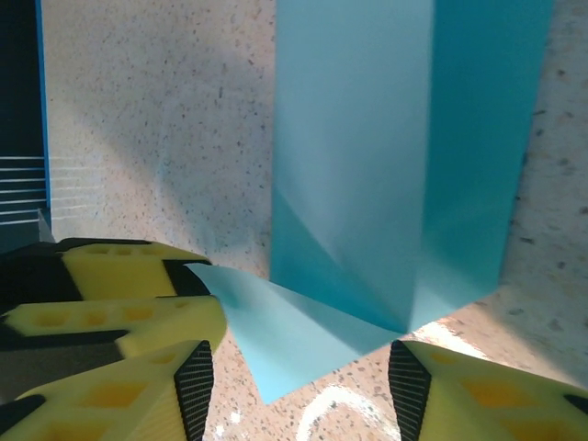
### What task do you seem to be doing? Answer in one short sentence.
I seem to be folding a sheet of paper.

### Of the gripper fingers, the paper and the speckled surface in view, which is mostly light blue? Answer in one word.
Paper

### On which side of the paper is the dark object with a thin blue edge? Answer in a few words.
To its left

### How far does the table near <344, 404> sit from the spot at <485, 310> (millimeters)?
Approximately 75 millimetres.

